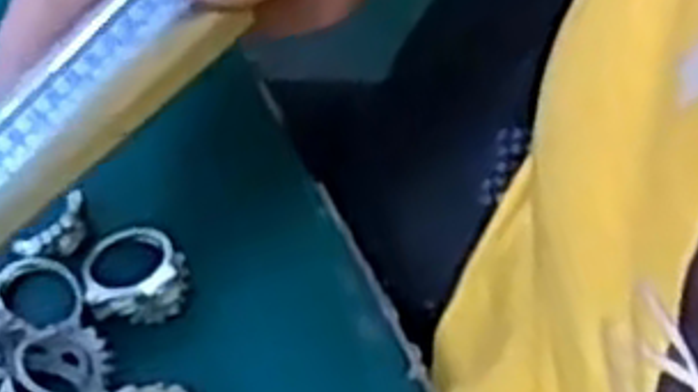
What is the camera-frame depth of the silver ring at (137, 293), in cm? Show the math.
Edges: (81, 275), (189, 275)
Real size across the line of sight ≈ 2.4 cm
Size in the image = 189 − 81 = 108 px
Focal length ≈ 1510 px
Distance = focal length × real size / size in the image = 1510 × 2.4 / 108 = 33.6 cm
